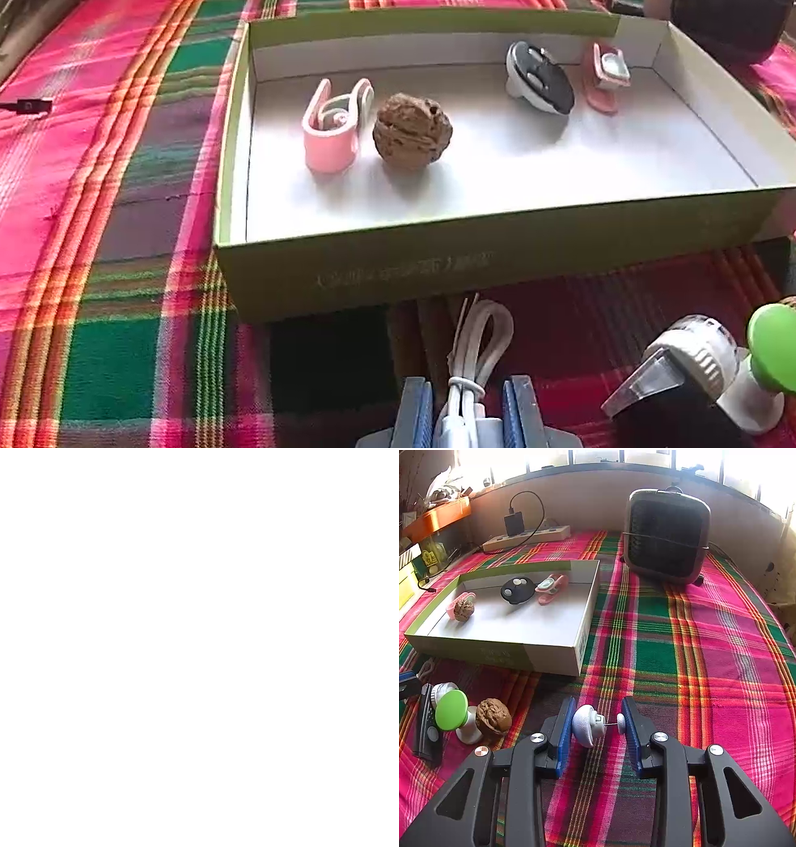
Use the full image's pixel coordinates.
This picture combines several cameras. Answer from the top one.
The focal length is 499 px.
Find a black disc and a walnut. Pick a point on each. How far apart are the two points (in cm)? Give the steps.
Black disc: at (541, 78), depth ≈ 22.3 cm
Walnut: at (410, 130), depth ≈ 18.2 cm
Offset in the image plane ≈ 6.8 cm
Depth offset = 22.3 - 18.2 = 4.1 cm
Distance = √(offset in the image plane² + depth offset²) = √(6.8² + 4.1²) = 7.9 cm
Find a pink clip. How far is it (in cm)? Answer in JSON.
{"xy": [336, 124], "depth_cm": 19.4}
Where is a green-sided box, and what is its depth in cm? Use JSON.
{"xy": [383, 266], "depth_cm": 14.2}
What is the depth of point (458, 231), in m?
0.138
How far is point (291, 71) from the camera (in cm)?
22.9
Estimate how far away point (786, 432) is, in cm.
14.3
